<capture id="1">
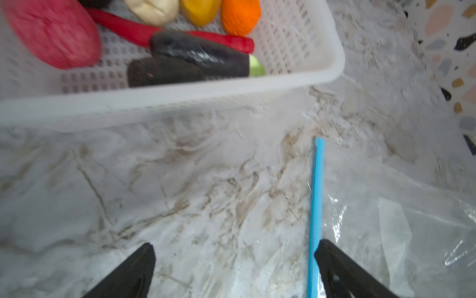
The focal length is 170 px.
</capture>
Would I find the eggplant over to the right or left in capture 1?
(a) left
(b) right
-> (a)
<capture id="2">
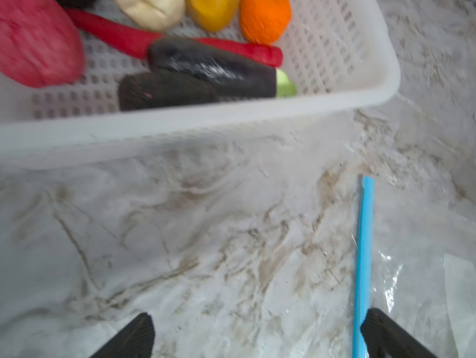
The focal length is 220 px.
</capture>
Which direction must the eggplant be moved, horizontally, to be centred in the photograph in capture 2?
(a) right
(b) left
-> (a)
